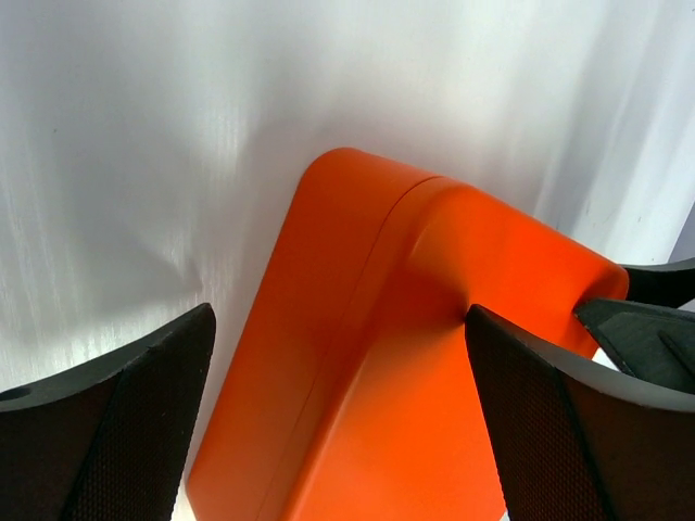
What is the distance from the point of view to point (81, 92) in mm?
116

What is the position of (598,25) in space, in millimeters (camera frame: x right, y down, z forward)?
(144, -137, 242)

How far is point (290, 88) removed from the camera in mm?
151

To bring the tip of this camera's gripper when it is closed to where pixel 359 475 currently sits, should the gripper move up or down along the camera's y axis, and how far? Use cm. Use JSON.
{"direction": "down", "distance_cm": 5.7}

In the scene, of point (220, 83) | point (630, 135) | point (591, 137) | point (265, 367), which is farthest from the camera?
point (630, 135)

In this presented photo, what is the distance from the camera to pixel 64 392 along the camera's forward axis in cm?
7.4

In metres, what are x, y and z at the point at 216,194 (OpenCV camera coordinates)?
(-0.046, -0.024, 0.149)

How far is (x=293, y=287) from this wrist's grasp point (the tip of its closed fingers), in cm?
2.1

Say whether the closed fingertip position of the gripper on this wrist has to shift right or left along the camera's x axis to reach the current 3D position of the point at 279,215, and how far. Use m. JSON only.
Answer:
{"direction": "left", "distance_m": 0.024}

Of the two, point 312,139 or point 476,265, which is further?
point 312,139

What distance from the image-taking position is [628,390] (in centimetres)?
7.6

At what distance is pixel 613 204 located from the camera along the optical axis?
0.35 meters

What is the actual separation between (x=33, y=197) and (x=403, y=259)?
107 millimetres

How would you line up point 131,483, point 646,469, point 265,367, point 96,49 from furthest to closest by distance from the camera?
1. point 265,367
2. point 96,49
3. point 131,483
4. point 646,469

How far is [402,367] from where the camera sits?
5.56 inches

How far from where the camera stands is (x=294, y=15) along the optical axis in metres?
0.14

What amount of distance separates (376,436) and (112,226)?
0.11 metres

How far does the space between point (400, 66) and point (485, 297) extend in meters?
0.10

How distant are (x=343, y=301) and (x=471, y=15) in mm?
142

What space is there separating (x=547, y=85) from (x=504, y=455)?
0.20 metres

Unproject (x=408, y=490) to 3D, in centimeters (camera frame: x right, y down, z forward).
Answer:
(2.5, 9.3, 17.4)

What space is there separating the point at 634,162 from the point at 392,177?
299 mm

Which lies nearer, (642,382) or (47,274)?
(642,382)

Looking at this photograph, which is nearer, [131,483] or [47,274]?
[131,483]

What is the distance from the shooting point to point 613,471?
0.228ft

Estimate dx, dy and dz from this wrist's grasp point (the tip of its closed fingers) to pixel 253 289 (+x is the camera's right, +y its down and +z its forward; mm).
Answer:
(-35, -8, 24)

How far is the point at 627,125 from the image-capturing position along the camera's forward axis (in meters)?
0.31
